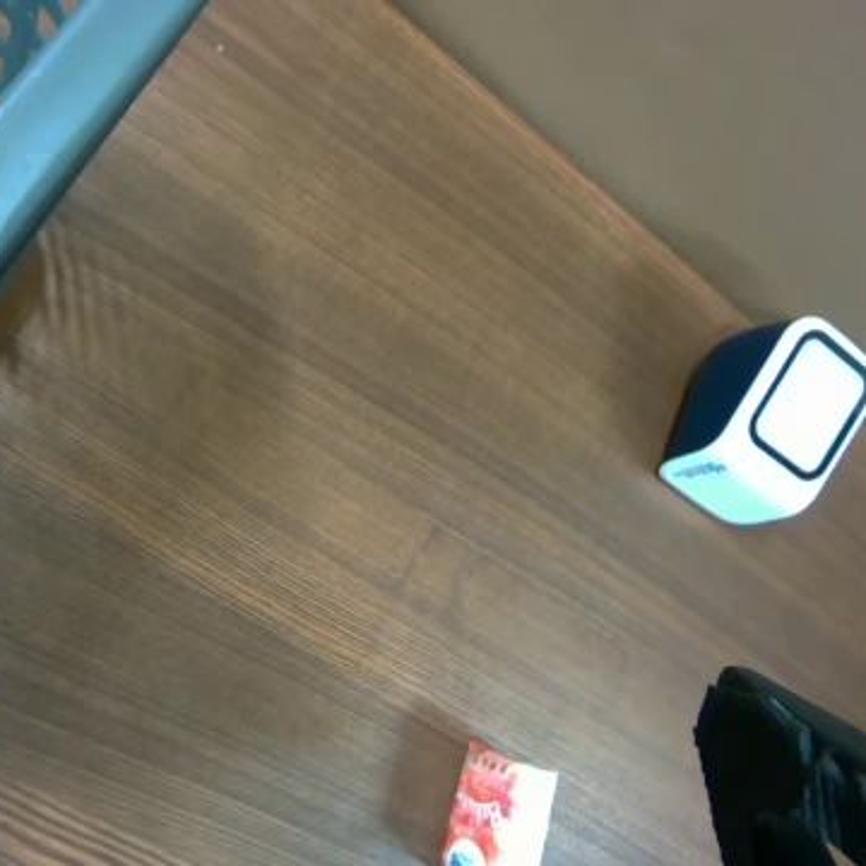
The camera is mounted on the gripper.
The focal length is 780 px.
In the picture from the camera on the wrist, what's the up/down difference between the red packet and the gripper's direction line (cm)? down by 29.1 centimeters
The red packet sideways from the fingers: how far (cm)? right by 9.6 centimeters
Looking down the gripper's axis, how far ahead of the tips is the red packet (cm)? 21.0 centimeters
